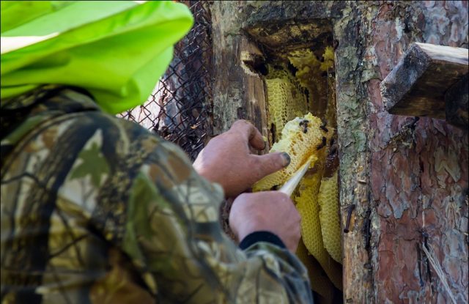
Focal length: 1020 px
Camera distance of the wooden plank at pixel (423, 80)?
1.61m.
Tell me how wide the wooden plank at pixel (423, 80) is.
0.12m.
